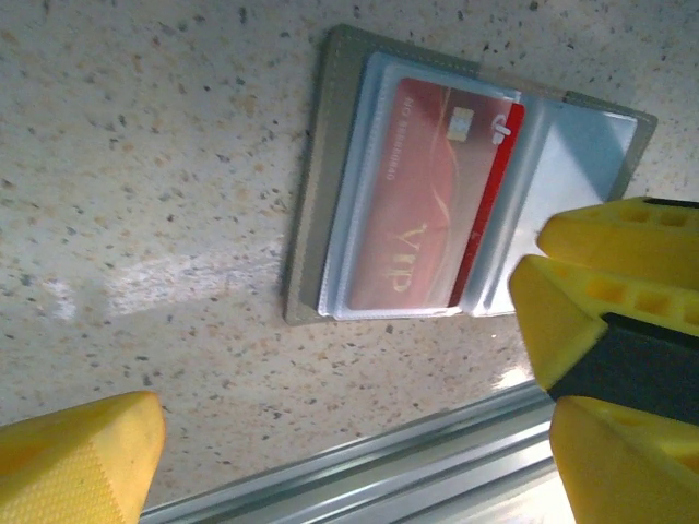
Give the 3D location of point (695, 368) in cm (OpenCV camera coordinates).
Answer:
(8.1, 2.5, 9.9)

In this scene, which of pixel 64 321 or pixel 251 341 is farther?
pixel 251 341

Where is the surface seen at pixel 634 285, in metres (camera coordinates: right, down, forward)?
(0.081, 0.007, 0.119)

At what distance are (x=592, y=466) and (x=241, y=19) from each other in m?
0.139

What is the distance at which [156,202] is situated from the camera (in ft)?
0.440

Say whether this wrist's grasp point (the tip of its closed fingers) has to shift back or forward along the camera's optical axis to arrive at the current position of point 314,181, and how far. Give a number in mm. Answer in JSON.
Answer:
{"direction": "forward", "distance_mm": 48}

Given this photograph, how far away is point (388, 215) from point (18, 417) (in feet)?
0.485

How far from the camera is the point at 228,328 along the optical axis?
6.36 inches

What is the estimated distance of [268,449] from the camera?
0.195 meters

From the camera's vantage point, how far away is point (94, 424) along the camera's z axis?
0.243ft

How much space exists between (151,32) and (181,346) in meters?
0.104

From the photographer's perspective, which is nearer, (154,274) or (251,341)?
(154,274)

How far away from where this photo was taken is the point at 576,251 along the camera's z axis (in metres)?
0.160

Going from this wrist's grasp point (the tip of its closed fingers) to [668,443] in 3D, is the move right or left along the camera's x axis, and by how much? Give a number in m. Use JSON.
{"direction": "right", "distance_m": 0.051}

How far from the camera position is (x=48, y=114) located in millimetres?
115

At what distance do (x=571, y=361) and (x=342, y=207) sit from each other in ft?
0.280

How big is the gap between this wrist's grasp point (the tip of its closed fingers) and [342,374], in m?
0.101

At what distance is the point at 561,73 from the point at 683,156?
0.099 metres

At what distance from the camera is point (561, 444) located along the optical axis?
8.9 centimetres

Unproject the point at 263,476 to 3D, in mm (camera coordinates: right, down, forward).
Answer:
(-41, 103, 202)

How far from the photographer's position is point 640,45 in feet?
0.577

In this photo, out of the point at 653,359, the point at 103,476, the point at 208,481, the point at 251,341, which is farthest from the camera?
the point at 208,481

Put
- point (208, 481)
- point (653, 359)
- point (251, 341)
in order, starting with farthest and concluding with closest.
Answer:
point (208, 481) → point (251, 341) → point (653, 359)

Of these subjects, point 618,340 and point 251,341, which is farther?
point 251,341

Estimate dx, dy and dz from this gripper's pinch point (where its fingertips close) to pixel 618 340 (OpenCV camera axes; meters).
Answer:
(0.067, -0.014, 0.014)

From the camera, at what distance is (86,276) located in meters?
0.136

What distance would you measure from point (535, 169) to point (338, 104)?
8.7 cm
